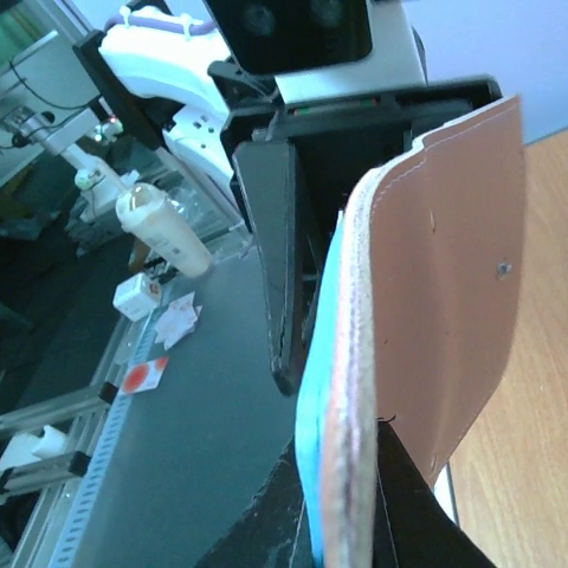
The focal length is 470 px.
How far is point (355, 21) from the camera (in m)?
0.129
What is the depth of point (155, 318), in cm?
81.9
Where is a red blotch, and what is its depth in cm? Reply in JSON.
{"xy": [135, 378], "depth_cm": 73.3}
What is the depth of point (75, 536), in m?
0.576
